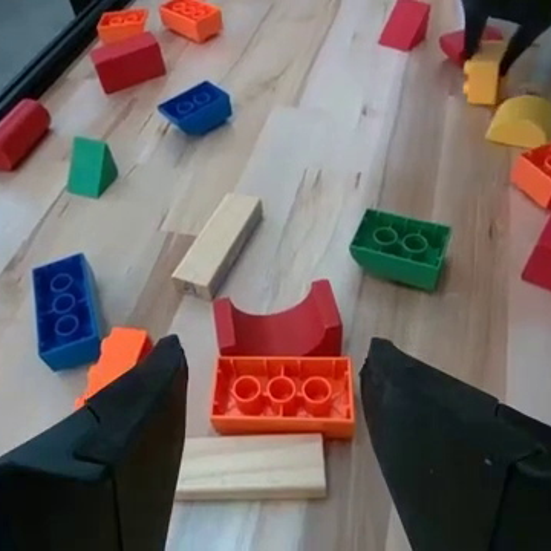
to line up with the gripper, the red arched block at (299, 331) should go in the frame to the left.
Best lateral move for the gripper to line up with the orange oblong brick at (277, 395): right.
